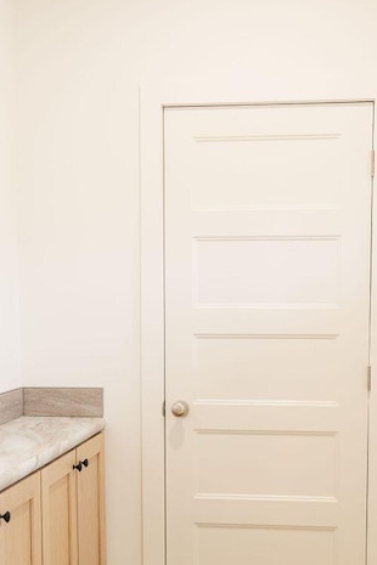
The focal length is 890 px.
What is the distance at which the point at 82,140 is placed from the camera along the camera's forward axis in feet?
11.4

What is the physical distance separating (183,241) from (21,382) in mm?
838

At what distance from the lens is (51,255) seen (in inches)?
138

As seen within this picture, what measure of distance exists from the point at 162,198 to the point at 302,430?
1.02 meters

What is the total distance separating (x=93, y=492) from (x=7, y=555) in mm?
857

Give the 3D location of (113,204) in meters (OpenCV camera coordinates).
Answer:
(-0.28, -0.29, 3.45)

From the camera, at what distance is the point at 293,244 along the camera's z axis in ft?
11.0

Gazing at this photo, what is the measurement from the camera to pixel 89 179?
346 cm

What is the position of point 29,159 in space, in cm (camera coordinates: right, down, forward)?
(-60, -46, 351)

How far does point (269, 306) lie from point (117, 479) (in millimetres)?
893

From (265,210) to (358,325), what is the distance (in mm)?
546

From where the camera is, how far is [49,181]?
3.50 metres

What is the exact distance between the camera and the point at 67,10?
350cm

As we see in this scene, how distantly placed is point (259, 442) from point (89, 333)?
778 millimetres

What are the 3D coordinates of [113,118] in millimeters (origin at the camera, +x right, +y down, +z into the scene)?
(-277, -608, 3452)

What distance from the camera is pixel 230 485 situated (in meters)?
3.37

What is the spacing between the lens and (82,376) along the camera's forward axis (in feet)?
11.4

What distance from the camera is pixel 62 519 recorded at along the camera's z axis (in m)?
2.93
